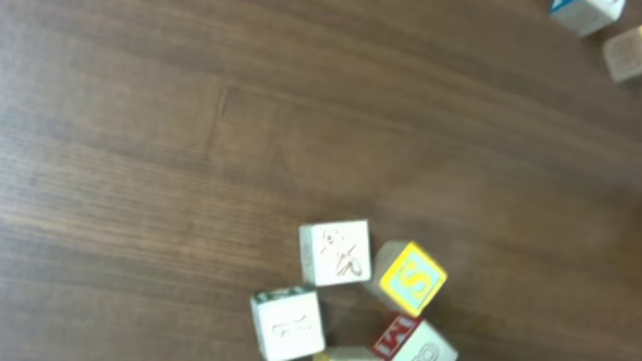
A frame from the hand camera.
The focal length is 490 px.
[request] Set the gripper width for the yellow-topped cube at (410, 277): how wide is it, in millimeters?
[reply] I'd estimate 37 millimeters.
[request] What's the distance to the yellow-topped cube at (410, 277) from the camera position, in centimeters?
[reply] Depth: 26 centimeters.
